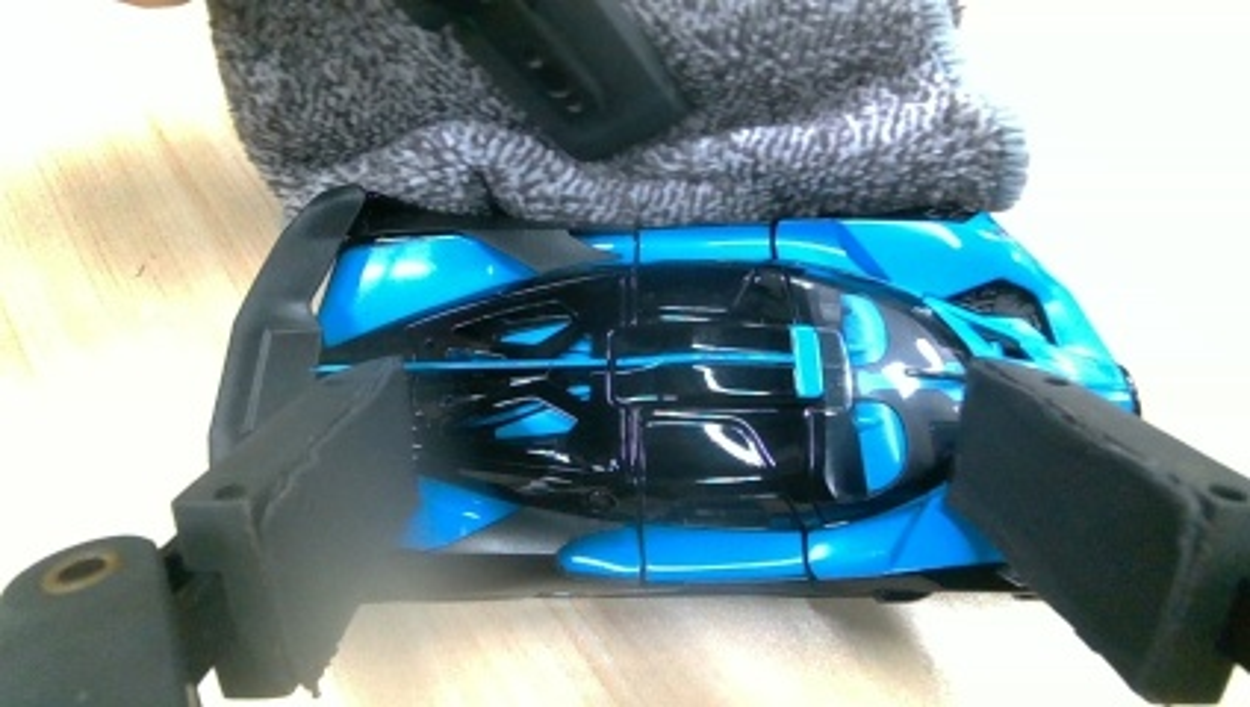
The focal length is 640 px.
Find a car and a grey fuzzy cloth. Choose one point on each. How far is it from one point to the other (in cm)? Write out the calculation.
Car: pixel (688, 381), depth ≈ 9.4 cm
Grey fuzzy cloth: pixel (835, 125), depth ≈ 11.2 cm
Difference in the image plane ≈ 5.2 cm
Depth difference = 11.2 - 9.4 = 1.8 cm
Straight-line distance = √(difference in the image plane² + depth difference²) = √(5.2² + 1.8²) = 5.5 cm
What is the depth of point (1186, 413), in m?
0.125
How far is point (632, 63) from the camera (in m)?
0.101
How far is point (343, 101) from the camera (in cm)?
11.2
